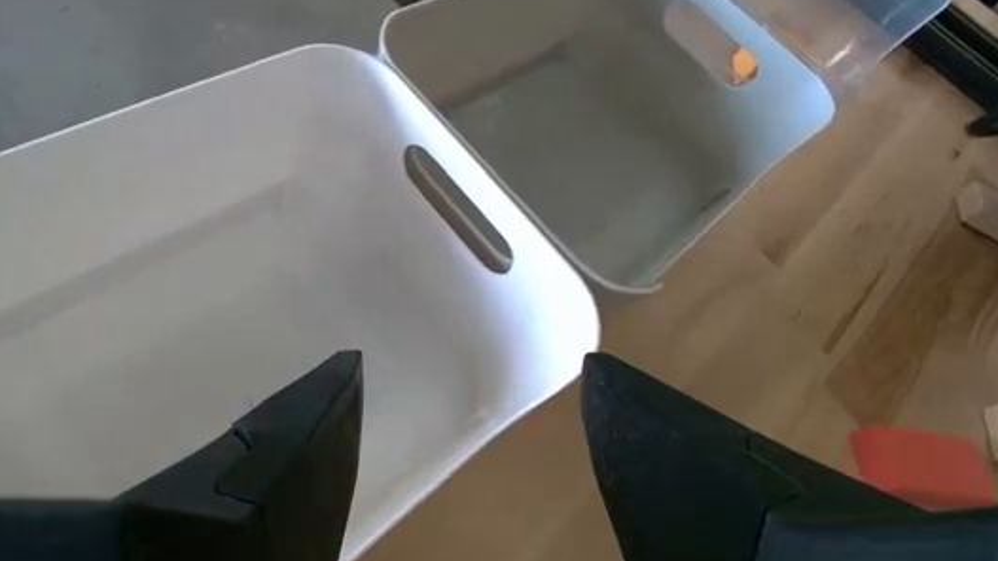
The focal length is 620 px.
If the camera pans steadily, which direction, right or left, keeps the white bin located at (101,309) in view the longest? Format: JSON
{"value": "left"}
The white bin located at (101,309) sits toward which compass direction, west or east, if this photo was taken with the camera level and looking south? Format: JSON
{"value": "east"}
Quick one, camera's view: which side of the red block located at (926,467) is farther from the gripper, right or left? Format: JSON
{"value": "right"}
